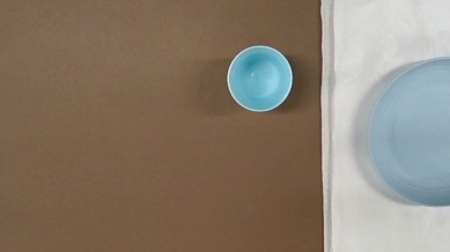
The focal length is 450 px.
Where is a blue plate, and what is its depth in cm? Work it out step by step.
Position in the image: (445, 120)
Opposite edges: (444, 58), (444, 205)
Apparent size = 205 - 58 = 147 px
Physical size ≈ 19.6 cm
Depth = focal length · physical size / apparent size = 450 · 19.6 / 147 = 60.0 cm
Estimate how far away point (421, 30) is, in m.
0.58
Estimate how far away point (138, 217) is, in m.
0.65
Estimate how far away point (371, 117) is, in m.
0.60
